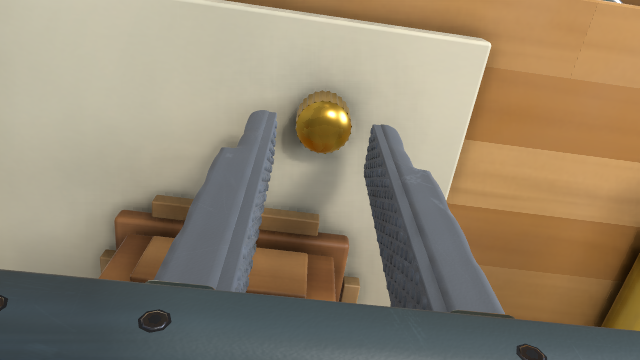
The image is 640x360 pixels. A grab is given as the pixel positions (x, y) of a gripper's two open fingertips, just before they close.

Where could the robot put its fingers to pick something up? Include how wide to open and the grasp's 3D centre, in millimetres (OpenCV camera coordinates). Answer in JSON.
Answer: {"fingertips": [[275, 119], [369, 117]], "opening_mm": 47, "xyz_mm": [1, -31, 235]}

